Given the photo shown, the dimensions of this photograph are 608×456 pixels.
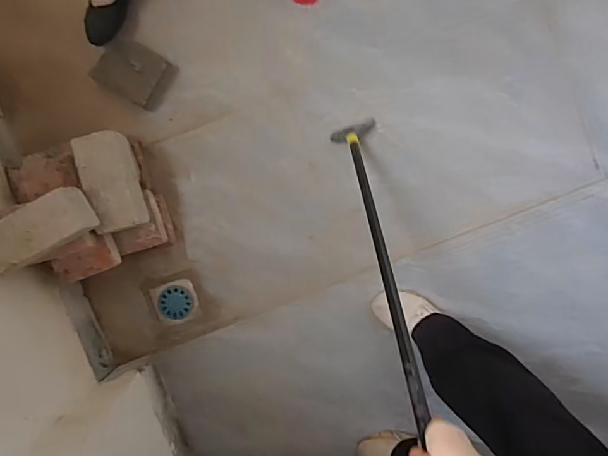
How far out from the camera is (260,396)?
105.0 centimetres

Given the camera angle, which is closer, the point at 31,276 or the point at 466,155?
the point at 31,276

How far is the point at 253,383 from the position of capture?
104.9 centimetres

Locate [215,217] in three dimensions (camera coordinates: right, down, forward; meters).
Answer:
(-0.194, -0.023, 1.017)

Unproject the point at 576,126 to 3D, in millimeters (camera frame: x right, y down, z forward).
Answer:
(592, -222, 988)

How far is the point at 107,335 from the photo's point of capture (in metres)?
1.016

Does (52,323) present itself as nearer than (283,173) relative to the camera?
Yes

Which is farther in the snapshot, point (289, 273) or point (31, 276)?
point (289, 273)

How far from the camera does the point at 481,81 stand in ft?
3.155

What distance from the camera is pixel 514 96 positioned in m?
0.967

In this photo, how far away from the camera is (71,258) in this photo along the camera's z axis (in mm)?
870

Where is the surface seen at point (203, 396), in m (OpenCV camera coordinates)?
(-0.220, 0.373, 1.029)

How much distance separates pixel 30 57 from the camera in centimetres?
98.3

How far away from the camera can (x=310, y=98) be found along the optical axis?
996 millimetres

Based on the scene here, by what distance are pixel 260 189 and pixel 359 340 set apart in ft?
1.311

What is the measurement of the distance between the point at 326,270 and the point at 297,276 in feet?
0.217

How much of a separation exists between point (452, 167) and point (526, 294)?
0.313m

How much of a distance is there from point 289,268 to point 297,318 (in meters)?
0.115

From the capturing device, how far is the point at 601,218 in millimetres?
989

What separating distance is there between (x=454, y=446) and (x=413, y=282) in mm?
510

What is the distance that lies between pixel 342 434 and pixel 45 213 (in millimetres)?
774
